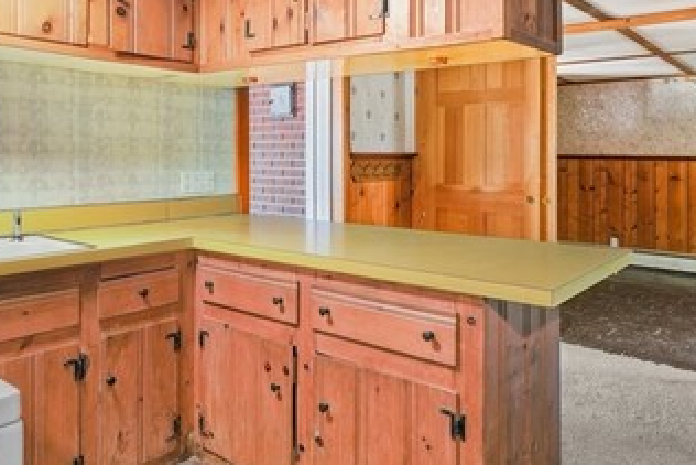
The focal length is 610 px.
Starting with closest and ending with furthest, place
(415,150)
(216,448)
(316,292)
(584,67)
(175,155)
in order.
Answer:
(316,292), (216,448), (175,155), (415,150), (584,67)

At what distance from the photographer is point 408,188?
462cm

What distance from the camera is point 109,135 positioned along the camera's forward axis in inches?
117

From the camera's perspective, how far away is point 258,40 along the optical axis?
2646mm

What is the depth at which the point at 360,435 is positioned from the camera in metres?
2.09

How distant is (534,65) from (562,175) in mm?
3871

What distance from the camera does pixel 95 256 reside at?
2.25 m

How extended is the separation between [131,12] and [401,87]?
2365 millimetres

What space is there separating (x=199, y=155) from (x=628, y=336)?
316 cm

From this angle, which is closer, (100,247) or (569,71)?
(100,247)

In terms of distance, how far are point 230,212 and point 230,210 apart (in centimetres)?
1

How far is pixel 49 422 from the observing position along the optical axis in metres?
2.27

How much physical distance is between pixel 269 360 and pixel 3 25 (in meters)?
1.60

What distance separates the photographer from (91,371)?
7.77ft

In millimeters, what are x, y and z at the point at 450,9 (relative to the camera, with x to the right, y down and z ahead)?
(356, -778, 2044)

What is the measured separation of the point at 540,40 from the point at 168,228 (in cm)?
183

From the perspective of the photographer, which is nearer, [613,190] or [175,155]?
[175,155]

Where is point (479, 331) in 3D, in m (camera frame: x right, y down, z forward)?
(0.37, 0.26, 1.77)

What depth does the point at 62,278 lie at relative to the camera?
88.6 inches

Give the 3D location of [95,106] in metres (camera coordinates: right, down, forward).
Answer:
(-1.21, -0.62, 2.91)

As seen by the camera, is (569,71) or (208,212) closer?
(208,212)

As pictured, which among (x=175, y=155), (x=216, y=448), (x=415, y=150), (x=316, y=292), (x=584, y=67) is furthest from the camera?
(x=584, y=67)

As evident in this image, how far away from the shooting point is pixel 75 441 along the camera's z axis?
2348 mm
